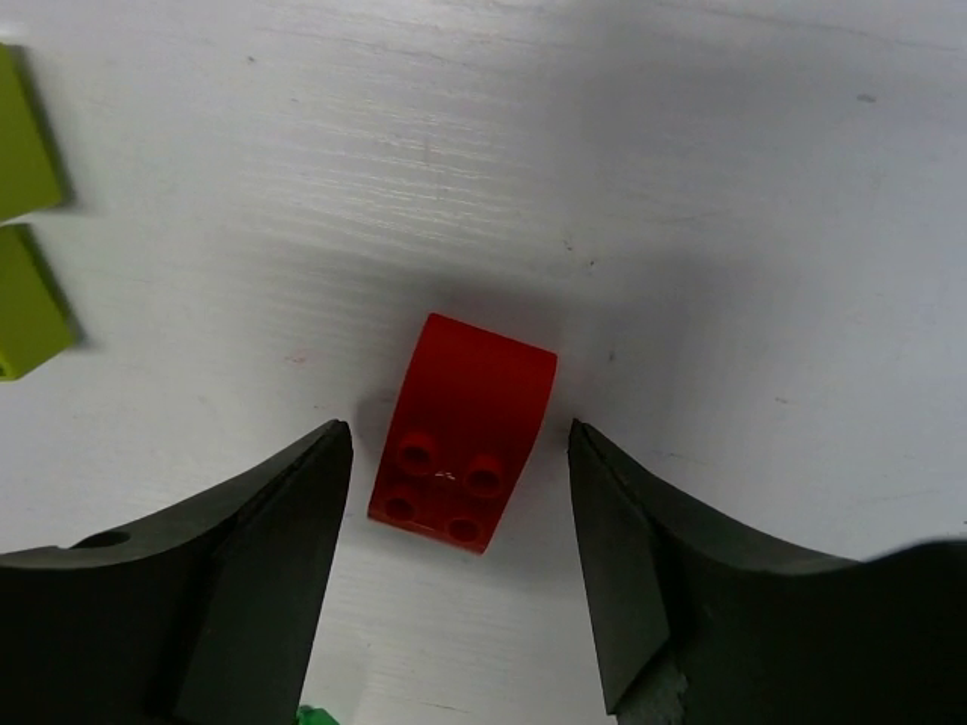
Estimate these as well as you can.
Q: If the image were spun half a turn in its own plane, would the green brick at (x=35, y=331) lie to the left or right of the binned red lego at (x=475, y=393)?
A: right
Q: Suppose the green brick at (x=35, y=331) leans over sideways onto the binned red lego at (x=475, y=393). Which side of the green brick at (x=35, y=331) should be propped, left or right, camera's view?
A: right
